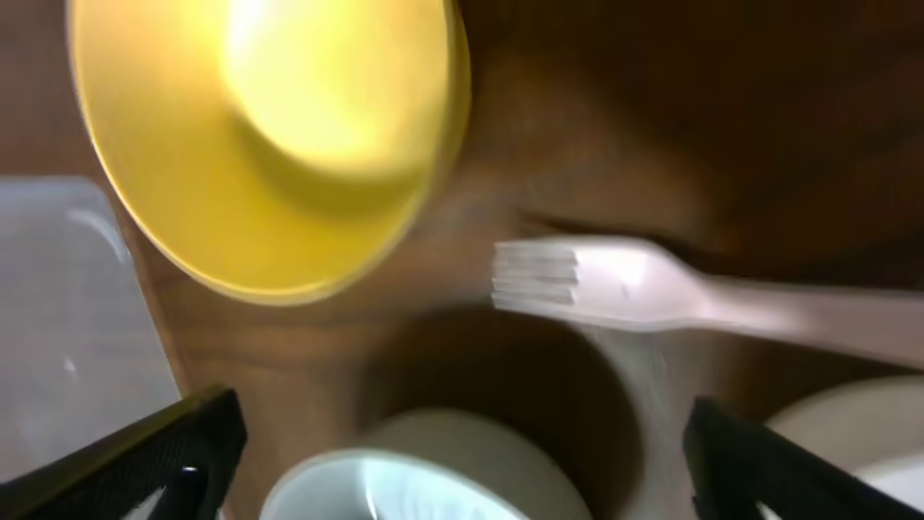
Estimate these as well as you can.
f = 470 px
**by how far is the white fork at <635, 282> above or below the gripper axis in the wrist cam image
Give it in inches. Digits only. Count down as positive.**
-0.3

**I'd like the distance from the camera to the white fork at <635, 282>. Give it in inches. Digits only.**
5.4

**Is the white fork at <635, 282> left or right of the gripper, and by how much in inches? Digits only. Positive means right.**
+2.0

